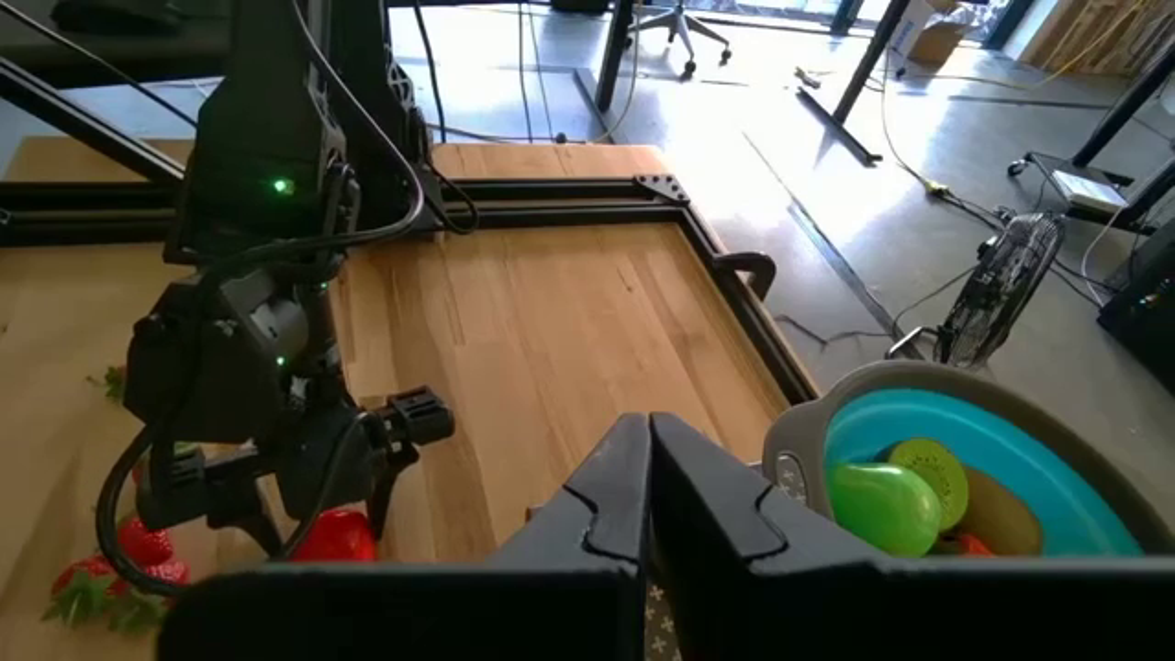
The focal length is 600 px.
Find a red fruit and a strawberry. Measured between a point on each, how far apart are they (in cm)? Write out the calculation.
Red fruit: at (144, 544), depth ~ 37.3 cm
Strawberry: at (87, 588), depth ~ 35.2 cm
Offset across the image ~ 2.6 cm
Depth offset = 37.3 - 35.2 = 2.1 cm
Distance = sqrt(offset across the image**2 + depth offset**2) = sqrt(2.6**2 + 2.1**2) = 3.3 cm
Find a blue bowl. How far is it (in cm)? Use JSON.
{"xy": [891, 415], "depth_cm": 35.3}
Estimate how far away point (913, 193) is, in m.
2.94
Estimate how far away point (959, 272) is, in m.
2.50
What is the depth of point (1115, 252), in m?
2.87
